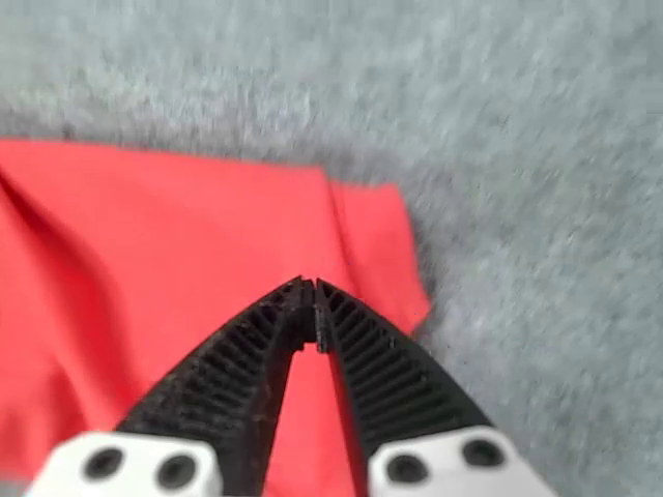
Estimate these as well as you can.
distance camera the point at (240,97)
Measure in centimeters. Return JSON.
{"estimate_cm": 18}
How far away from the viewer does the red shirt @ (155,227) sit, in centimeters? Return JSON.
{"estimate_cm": 19}
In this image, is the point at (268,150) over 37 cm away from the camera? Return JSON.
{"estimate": false}
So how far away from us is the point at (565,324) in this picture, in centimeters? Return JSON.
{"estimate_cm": 20}
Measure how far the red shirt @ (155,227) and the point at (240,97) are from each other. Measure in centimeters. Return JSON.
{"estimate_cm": 6}
